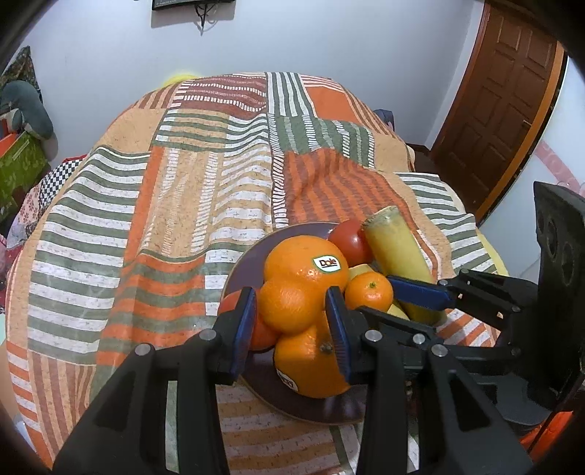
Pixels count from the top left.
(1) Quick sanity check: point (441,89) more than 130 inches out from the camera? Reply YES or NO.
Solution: NO
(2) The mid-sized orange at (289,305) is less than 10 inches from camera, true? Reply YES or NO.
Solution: YES
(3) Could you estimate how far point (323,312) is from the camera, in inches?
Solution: Around 5.3 inches.
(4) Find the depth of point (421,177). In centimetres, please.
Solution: 35.4 centimetres, roughly.
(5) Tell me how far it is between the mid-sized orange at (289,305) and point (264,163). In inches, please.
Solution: 8.4 inches or so.
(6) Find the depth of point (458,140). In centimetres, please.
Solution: 146.0 centimetres from the camera.
